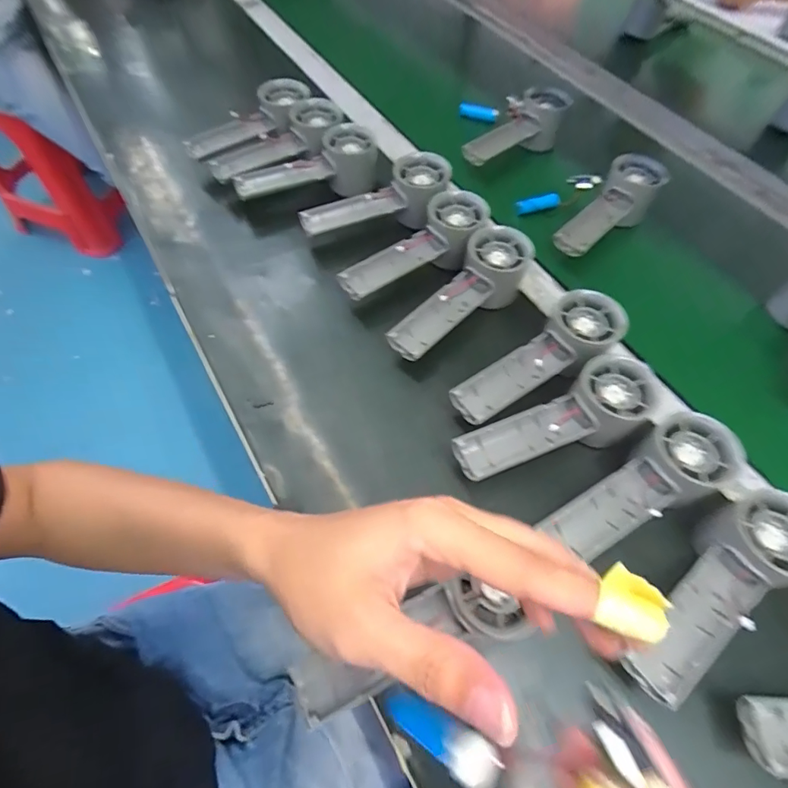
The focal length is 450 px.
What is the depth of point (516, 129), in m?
0.550
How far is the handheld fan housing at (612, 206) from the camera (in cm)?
49.5
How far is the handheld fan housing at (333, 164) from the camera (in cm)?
50.7
